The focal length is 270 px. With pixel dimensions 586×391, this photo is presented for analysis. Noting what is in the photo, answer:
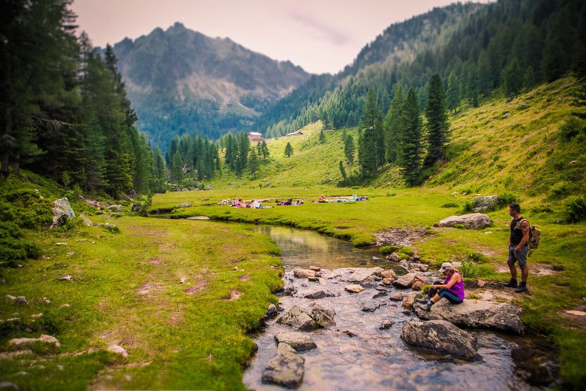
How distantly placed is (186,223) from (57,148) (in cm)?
2724

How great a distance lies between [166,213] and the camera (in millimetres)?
63344

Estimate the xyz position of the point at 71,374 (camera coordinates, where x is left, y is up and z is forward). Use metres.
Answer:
(6.71, -5.43, 8.27)

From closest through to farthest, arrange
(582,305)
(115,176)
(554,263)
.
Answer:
(582,305) → (554,263) → (115,176)

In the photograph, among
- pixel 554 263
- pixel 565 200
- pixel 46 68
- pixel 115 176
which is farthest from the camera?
pixel 115 176

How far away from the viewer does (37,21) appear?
7.64m

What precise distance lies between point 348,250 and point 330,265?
575 cm

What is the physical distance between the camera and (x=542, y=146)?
3903 centimetres

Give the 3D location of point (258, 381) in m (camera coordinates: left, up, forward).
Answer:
(1.26, -6.69, 9.84)

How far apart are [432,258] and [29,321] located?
25703 millimetres

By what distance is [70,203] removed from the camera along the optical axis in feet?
117

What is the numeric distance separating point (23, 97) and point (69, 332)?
8.82 meters

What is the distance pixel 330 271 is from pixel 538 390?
14.6m

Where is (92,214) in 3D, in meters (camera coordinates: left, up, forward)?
(29.00, -2.72, 39.59)

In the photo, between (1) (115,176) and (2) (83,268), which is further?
(1) (115,176)

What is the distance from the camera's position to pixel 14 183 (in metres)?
26.4

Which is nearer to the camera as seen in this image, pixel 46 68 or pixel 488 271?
pixel 46 68

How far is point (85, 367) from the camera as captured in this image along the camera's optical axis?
29.1 feet

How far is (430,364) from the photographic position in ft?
34.7

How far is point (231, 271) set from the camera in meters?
21.3

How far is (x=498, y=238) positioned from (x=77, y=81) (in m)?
30.5

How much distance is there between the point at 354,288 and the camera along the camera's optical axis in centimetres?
1806

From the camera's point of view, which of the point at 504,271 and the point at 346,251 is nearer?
the point at 504,271
